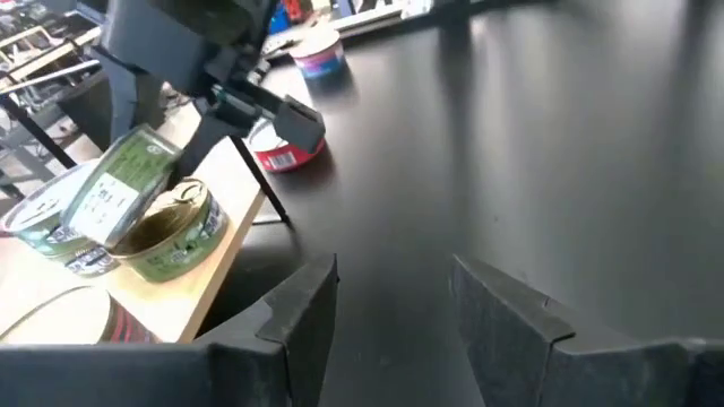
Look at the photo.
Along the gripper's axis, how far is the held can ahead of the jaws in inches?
4.8
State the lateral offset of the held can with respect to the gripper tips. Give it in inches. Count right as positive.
-6.7
